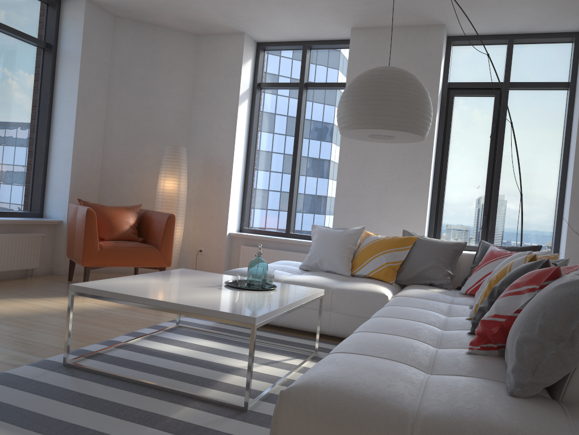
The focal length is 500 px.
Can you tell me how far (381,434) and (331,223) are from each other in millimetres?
4711

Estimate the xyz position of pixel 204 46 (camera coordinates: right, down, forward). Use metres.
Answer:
(-1.05, -2.11, 6.19)

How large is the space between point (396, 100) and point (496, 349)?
1508mm

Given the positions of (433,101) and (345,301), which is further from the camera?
(433,101)

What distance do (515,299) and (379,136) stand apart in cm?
175

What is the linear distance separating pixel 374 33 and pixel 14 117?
3926mm

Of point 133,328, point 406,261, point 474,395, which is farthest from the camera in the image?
point 406,261

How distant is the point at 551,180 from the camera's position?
17.2 feet

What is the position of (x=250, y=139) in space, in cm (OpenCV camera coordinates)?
(-50, -98, 632)

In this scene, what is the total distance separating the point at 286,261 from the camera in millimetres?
4879

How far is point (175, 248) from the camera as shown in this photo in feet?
18.9

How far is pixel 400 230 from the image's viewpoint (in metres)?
5.31

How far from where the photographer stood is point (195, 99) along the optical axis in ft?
20.4

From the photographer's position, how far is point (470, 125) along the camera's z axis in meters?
5.52

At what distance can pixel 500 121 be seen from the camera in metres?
5.30

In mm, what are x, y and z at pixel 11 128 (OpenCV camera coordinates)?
(-2899, -927, 5220)

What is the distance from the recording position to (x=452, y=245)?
4156 mm

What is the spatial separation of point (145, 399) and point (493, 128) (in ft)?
14.8

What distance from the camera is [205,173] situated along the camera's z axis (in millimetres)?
6153

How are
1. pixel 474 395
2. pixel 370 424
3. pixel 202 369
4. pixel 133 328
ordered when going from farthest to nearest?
pixel 133 328 → pixel 202 369 → pixel 474 395 → pixel 370 424

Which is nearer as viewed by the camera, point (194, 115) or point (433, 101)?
point (433, 101)

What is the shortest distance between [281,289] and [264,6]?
10.8ft

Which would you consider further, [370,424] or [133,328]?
[133,328]
